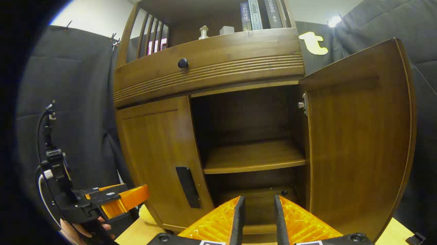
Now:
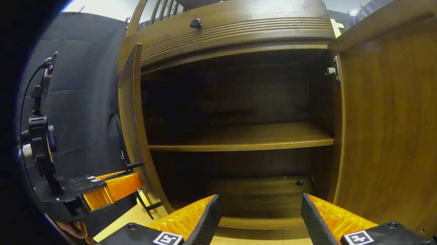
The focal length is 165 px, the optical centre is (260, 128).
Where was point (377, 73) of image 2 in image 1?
[333, 116]
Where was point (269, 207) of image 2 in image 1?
[258, 215]
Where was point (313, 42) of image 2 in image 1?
[286, 79]
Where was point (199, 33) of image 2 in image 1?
[187, 72]
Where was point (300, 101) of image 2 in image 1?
[280, 120]
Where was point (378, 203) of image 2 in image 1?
[338, 212]
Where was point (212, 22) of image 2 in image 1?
[198, 61]
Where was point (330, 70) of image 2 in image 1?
[300, 104]
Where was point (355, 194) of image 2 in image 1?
[322, 204]
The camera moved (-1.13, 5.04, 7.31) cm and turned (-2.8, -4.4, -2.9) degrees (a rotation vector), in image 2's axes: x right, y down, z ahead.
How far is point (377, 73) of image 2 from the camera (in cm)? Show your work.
Match in image 1: (333, 116)
Lens distortion: too large to triangulate
Depth by eye ≈ 15.5 cm
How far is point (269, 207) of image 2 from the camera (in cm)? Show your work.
Match in image 1: (258, 215)
Lens distortion: too large to triangulate
Depth by eye ≈ 49.0 cm
